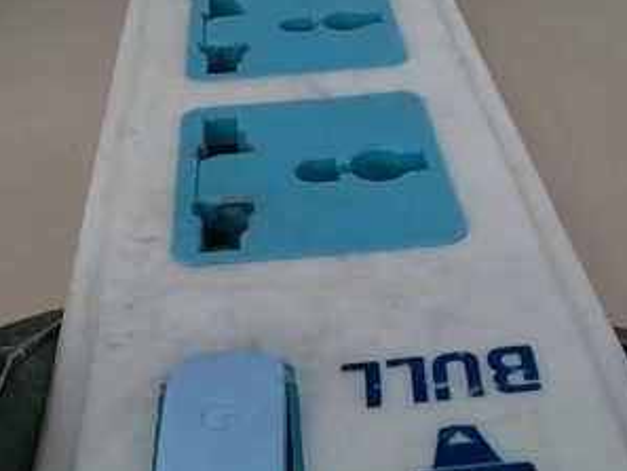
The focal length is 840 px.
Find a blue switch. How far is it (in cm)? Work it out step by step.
Location: (218, 444)
Endpoints: (157, 447), (290, 447)
Size in pixels = 290 − 157 = 133 px
Real size ≈ 1.1 cm
Distance from the camera = focal length × real size / size in pixels = 840 × 1.1 / 133 = 6.9 cm
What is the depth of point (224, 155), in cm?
10.7
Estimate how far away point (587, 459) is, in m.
0.068
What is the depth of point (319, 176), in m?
0.107
